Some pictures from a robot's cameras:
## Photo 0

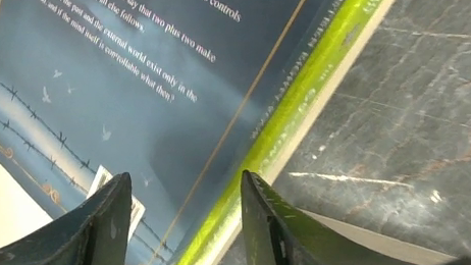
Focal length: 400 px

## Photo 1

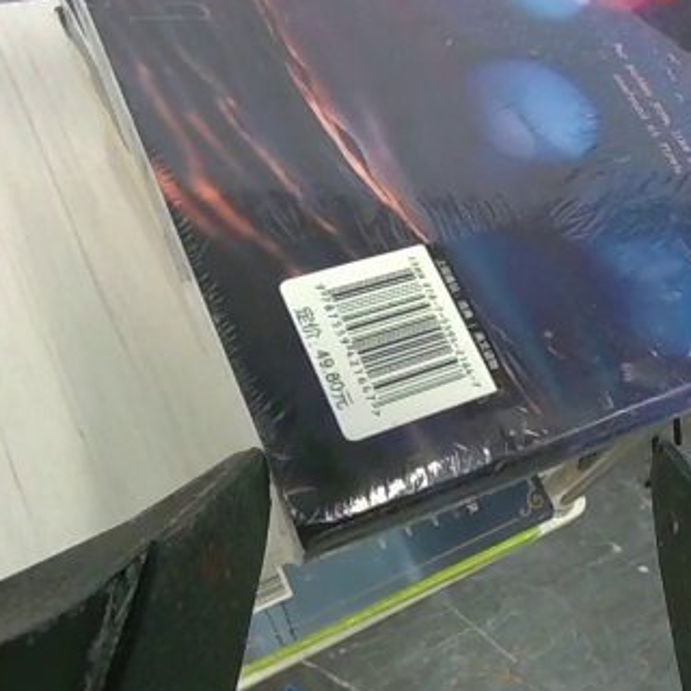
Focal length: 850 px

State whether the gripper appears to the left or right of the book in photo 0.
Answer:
right
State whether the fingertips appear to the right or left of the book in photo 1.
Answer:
left
